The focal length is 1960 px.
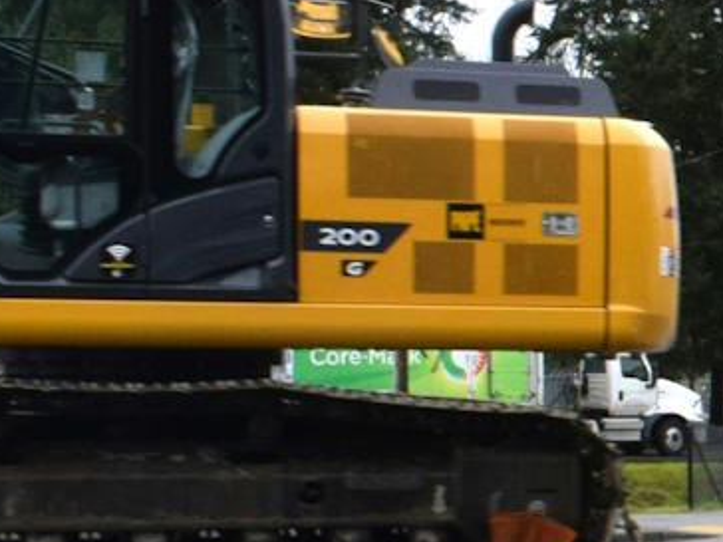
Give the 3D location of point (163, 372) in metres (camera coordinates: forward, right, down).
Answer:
(9.31, -0.92, 0.47)

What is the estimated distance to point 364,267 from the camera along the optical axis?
8.94 m

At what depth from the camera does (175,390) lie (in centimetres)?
895

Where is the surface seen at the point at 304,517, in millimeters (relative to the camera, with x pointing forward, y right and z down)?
(9065, -255, 1127)

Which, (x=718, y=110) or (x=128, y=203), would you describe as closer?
(x=128, y=203)

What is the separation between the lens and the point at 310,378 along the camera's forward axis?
2446 centimetres

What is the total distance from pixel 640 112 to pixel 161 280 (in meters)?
49.4

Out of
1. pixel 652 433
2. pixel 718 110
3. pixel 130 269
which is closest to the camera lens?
pixel 130 269

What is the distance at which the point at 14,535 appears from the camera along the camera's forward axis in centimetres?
905

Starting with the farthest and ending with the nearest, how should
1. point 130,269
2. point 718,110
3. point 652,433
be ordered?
point 718,110
point 652,433
point 130,269

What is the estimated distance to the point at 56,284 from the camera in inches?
349

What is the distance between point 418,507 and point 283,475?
0.65m

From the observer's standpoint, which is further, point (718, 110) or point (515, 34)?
point (718, 110)

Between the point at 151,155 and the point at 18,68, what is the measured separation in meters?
0.70

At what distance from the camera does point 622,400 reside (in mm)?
39198

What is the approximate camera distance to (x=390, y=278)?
8.95 m

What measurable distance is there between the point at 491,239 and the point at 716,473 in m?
20.0

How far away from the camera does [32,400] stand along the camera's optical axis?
9.00 meters

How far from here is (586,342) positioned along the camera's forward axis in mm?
9086

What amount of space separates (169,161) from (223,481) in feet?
4.82

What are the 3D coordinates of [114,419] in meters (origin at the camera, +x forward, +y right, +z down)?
(9.19, -1.13, 0.68)

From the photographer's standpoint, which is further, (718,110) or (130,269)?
(718,110)

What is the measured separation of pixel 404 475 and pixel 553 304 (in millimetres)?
1052
